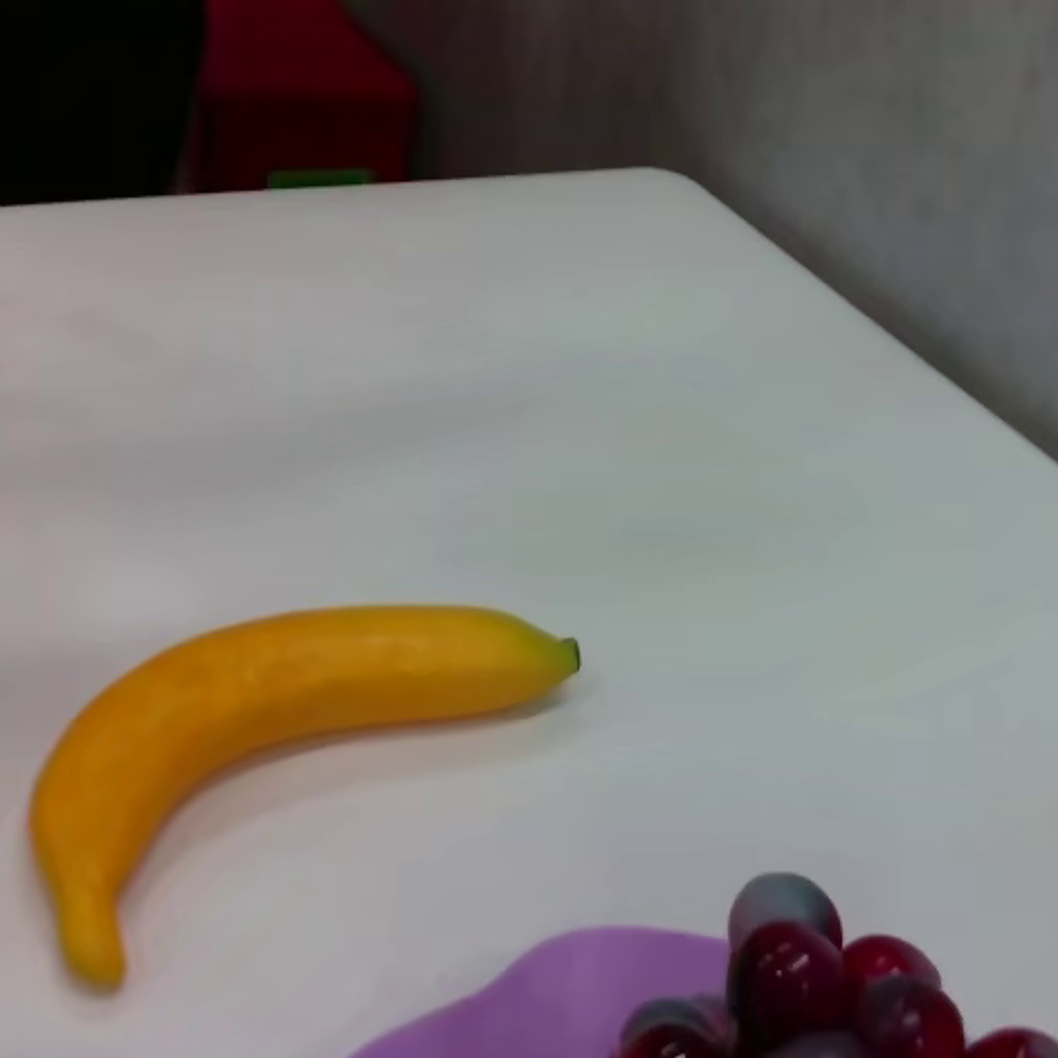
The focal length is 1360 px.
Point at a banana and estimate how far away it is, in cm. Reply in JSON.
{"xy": [266, 683], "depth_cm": 42.7}
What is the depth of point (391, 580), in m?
0.529
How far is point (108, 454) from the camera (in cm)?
55.0
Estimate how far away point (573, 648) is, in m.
0.490
